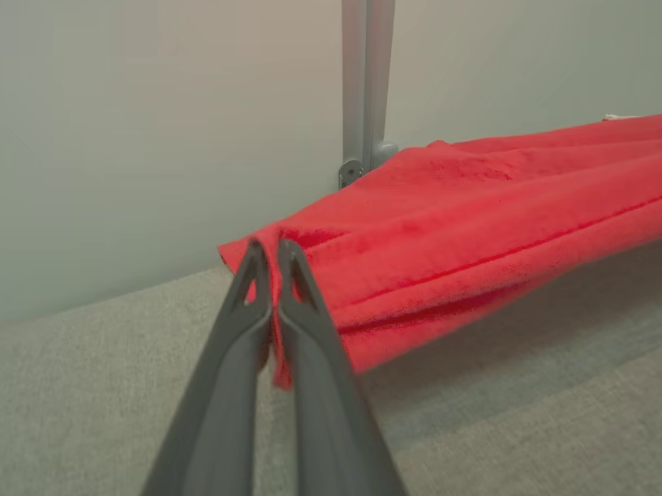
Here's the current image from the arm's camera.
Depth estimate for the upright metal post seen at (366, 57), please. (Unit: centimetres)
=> 45.6 centimetres
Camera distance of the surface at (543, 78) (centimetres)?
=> 58.1 centimetres
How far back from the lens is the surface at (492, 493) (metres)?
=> 0.150 metres
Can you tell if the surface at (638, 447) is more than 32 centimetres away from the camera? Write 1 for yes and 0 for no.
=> 0
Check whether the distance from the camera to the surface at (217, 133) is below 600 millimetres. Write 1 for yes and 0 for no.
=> 1
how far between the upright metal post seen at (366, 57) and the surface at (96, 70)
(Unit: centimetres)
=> 29.3 centimetres
